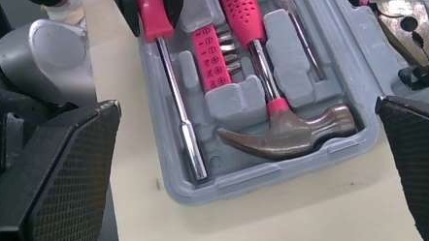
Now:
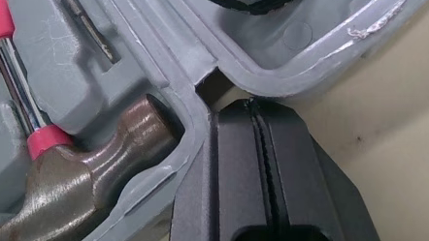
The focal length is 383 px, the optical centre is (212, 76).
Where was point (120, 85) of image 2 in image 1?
[328, 93]
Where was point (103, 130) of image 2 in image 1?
[310, 110]
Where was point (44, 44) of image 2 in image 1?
[288, 55]
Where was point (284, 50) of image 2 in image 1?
hidden
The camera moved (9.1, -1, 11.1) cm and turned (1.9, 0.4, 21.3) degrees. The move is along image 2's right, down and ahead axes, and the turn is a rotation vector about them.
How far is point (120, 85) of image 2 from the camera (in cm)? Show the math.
In image 1: (328, 93)
Lens distortion: small
Corrected for the turn = (328, 93) rotated by (-1.9, -0.4, -21.3) degrees = (326, 63)
Parallax in x = 326 - 120 = 206 px
Pixels from centre = 326 - 212 = 114 px
Depth = (focal length · move right - pixels from centre · move ahead) / parallax = (383 · 9.1 - 114 · 11.1) / 206 = (3485.3 - 1265.4) / 206 = 2219.9 / 206 = 10.8 cm
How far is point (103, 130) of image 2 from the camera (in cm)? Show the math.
In image 1: (310, 110)
Lens distortion: small
Corrected for the turn = (310, 110) rotated by (-1.9, -0.4, -21.3) degrees = (315, 85)
Parallax in x = 315 - 103 = 212 px
Pixels from centre = 315 - 212 = 103 px
Depth = (focal length · move right - pixels from centre · move ahead) / parallax = (383 · 9.1 - 103 · 11.1) / 212 = (3485.3 - 1143.3) / 212 = 2342 / 212 = 11.0 cm
